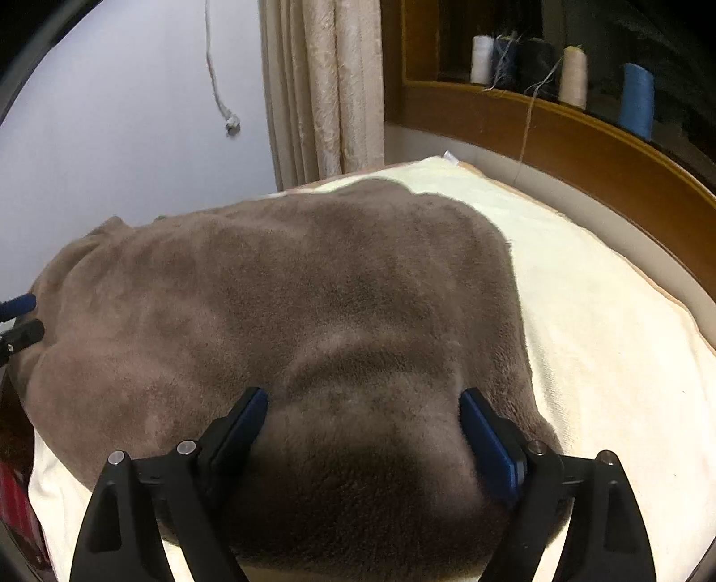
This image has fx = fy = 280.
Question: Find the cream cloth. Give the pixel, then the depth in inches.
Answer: (595, 340), 5.7 inches

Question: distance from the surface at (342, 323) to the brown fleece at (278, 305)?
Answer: About 1.3 inches

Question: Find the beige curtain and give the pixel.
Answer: (327, 90)

